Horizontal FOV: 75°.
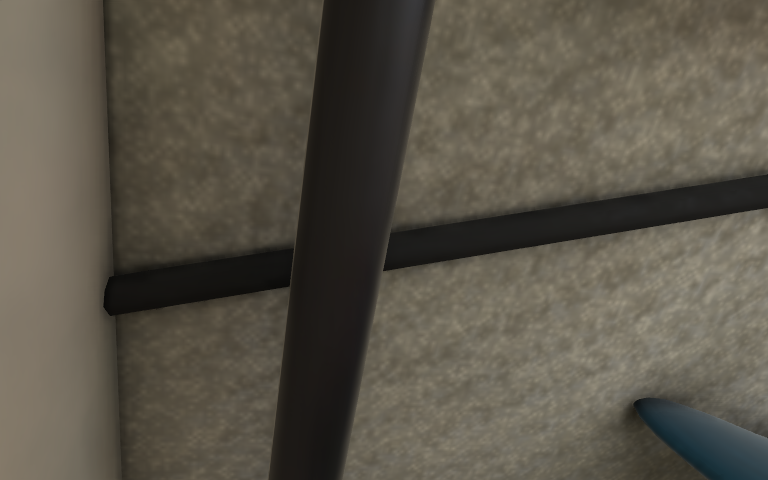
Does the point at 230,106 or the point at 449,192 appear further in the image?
the point at 449,192

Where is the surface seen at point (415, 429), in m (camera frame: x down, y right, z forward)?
(0.183, 0.030, 0.483)

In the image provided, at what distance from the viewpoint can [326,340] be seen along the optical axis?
0.967ft

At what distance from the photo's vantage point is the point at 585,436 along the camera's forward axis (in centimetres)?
53.0

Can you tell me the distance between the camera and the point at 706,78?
384mm

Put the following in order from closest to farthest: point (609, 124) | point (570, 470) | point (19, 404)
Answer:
point (19, 404)
point (609, 124)
point (570, 470)

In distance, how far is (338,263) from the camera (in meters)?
0.275

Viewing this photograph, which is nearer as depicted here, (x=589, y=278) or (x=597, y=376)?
(x=589, y=278)

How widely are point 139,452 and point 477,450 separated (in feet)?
1.048

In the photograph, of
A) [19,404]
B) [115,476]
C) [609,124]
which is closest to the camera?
[19,404]

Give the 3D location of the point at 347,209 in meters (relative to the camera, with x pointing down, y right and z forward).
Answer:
(-0.016, -0.019, 0.263)

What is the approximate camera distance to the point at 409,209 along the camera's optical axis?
0.386m

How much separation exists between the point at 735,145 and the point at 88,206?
48.7 centimetres

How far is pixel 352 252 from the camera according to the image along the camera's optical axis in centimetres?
27.3

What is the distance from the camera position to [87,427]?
33.9cm

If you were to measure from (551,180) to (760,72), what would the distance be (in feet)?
0.595

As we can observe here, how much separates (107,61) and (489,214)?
0.939 feet

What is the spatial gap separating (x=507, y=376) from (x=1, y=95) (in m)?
0.430

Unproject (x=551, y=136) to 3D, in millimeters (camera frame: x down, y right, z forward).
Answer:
(-79, 128, 382)

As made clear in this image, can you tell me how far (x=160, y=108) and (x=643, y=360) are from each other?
48.6 centimetres

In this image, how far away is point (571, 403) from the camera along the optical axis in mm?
506

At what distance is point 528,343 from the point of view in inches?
18.23

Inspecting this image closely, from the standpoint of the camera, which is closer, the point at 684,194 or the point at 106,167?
the point at 106,167
